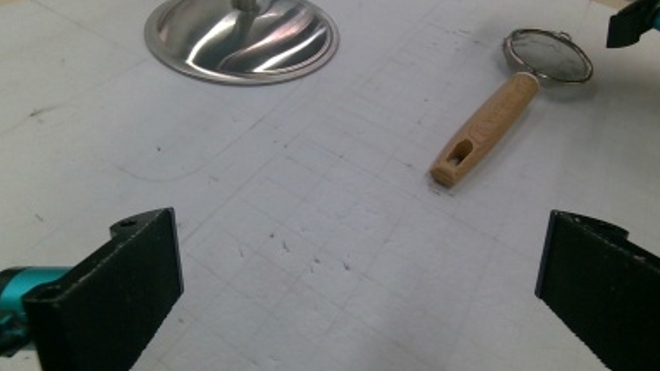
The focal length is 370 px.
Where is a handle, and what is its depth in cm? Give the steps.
Position in the image: (488, 122)
Opposite edges: (471, 116), (498, 140)
Size in the image = √((498 − 471)² + (140 − 116)²) = 36 px
True size ≈ 2.2 cm
Depth = focal length × true size / size in the image = 370 × 2.2 / 36 = 22.6 cm
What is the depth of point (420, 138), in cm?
24.2
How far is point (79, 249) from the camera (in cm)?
16.6
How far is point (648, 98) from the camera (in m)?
0.308
